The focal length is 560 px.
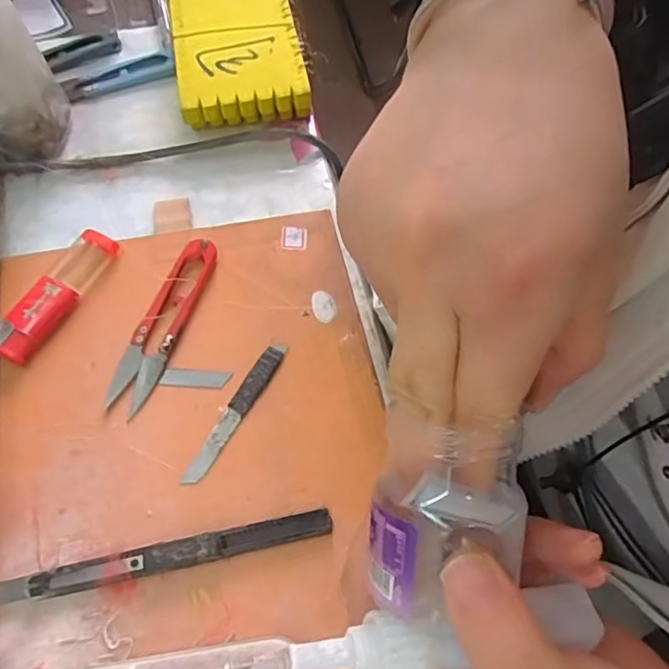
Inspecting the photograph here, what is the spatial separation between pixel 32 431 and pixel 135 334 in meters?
0.066

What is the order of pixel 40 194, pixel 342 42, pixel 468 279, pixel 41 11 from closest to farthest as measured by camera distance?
pixel 468 279, pixel 40 194, pixel 41 11, pixel 342 42

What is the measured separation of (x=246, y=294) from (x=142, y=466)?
0.104m

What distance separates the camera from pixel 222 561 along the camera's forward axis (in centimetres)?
24.3

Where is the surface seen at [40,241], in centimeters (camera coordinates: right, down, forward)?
(-16.7, -5.3, 32.0)

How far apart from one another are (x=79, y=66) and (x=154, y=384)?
245 millimetres

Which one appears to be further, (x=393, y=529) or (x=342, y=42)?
(x=342, y=42)

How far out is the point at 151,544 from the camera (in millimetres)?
244

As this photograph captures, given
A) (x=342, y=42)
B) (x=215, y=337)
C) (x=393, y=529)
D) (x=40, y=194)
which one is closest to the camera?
(x=393, y=529)

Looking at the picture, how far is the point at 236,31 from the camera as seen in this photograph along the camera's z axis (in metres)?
0.368

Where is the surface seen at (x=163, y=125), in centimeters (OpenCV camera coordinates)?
(-11.0, -13.4, 36.1)

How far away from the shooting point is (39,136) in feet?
1.084

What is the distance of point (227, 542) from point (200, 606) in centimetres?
2.7

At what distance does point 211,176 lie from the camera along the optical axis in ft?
1.140

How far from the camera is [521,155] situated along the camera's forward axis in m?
0.142

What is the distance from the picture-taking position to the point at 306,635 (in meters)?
0.231

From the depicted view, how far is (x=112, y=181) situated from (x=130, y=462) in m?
0.177

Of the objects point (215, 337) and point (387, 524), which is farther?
point (215, 337)

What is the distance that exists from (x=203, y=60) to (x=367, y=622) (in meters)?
0.334

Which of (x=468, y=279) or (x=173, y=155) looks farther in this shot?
(x=173, y=155)

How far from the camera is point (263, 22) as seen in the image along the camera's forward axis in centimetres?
37.5

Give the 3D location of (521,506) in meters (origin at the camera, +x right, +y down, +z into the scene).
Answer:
(0.055, 0.051, 0.166)

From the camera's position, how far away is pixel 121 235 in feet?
1.060
